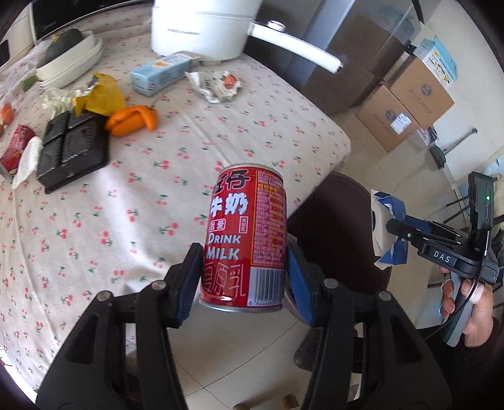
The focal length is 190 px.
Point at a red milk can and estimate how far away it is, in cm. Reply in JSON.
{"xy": [247, 237], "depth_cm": 9.5}
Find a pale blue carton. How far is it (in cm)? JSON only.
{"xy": [161, 74], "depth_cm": 22.6}
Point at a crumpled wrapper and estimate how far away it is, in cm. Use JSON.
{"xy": [216, 85], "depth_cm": 28.1}
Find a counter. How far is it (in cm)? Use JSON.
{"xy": [94, 237], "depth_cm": 15.8}
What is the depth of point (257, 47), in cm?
47.6
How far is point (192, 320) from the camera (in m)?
0.403
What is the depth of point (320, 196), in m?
0.378
